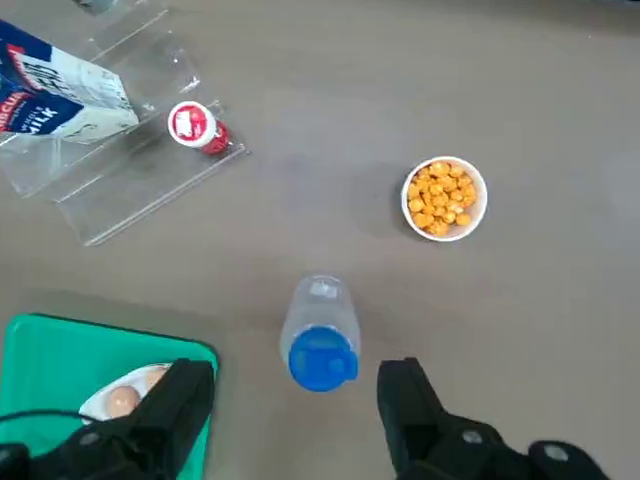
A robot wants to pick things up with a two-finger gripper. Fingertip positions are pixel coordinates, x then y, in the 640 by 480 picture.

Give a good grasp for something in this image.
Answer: [[186, 153], [211, 103]]

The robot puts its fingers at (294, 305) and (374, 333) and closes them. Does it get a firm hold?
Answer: No

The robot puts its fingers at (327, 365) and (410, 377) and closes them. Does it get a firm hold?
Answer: No

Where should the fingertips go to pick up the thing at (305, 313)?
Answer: [[279, 346], [366, 348]]

